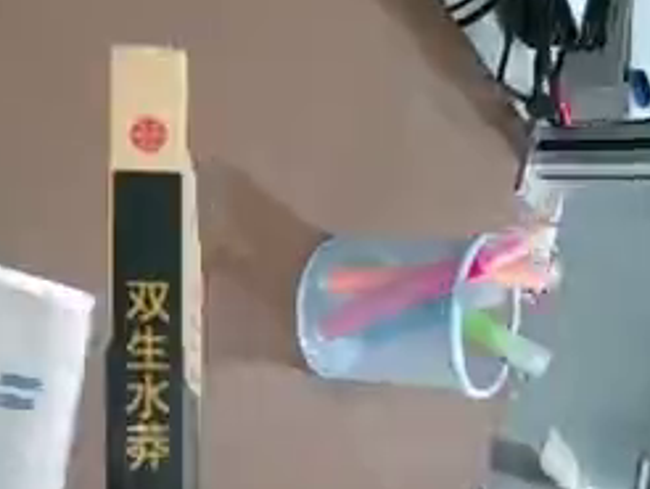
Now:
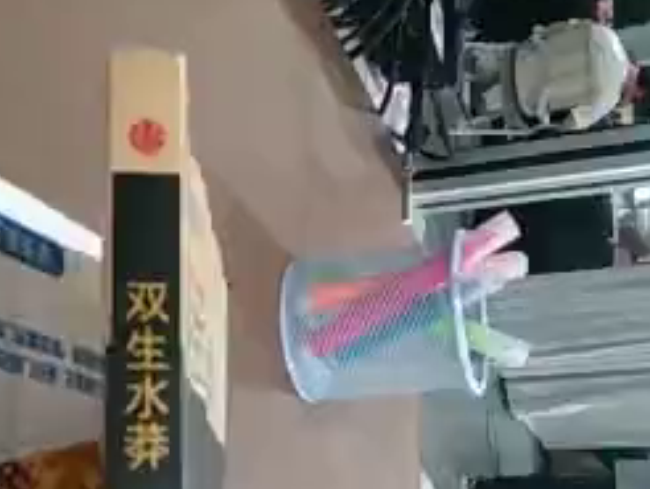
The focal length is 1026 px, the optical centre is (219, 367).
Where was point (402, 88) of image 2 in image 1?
[524, 55]
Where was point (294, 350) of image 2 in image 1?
[308, 329]
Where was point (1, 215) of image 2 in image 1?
out of view
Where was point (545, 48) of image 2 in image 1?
out of view
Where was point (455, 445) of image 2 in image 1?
out of view
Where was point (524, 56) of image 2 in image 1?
out of view
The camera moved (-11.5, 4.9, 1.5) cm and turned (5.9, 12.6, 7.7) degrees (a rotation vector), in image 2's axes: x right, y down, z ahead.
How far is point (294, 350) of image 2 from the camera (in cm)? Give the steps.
Same point in image 1: (308, 329)
Lens distortion: small
Corrected for the turn = (308, 329) rotated by (-5.9, -12.6, -7.7) degrees = (83, 439)
Parallax in x = 83 - 294 = -211 px
Pixels from centre = 83 - 219 = -136 px
Depth = (focal length * move right - pixels from centre * move ahead) / parallax = (1026 * (-11.5) - (-136) * 1.5) / (-211) = (-11799 - (-204)) / (-211) = -11595 / (-211) = 55.0 cm
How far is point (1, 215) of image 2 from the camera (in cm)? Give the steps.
Same point in image 1: out of view, so can't triangulate
Depth by eye: about 23.7 cm
